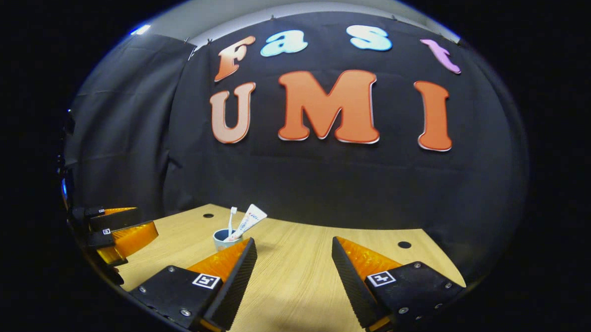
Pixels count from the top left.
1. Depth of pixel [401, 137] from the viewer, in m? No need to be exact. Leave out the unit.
0.40
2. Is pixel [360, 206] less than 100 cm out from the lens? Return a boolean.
true
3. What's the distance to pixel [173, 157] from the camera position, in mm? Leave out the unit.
712
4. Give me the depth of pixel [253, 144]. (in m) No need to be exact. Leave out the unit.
0.56
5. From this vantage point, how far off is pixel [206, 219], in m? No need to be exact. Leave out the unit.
0.57
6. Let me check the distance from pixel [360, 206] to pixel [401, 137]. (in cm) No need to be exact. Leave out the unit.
28
